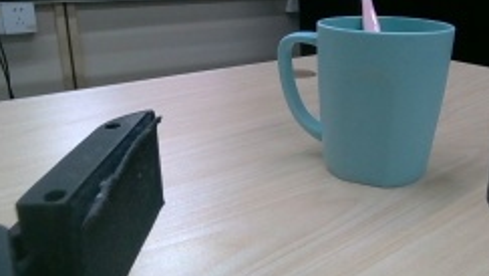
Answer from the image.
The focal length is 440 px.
Suppose the planner mirrors the frame horizontally. Which side, right or left, holds the cup?
left
If this photo were flipped left-to-right, on which side would the cup appear, left or right?
left
